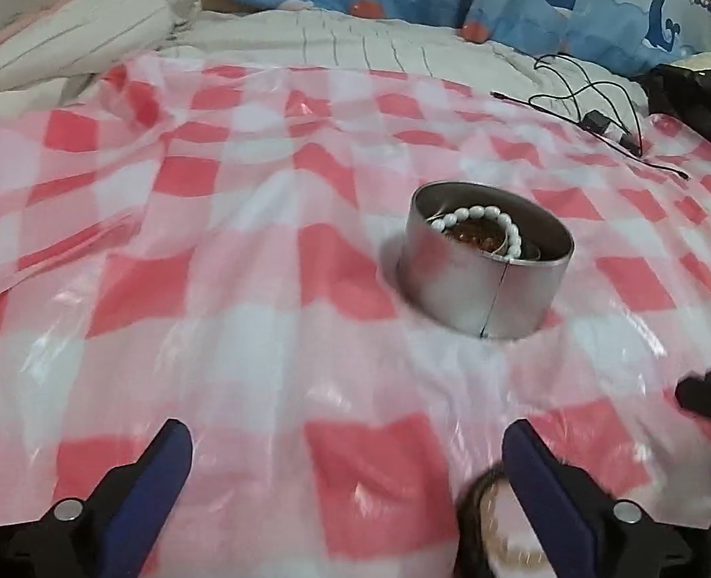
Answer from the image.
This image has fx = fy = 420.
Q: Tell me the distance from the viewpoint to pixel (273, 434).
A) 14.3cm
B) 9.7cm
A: A
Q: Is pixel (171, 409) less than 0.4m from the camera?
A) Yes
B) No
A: A
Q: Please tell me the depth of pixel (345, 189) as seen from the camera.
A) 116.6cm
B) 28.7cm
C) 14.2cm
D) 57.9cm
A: B
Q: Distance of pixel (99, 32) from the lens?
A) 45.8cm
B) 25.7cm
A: A
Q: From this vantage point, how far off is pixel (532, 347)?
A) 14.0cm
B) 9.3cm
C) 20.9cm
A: C
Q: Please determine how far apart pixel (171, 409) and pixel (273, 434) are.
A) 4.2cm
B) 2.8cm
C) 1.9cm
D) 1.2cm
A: A
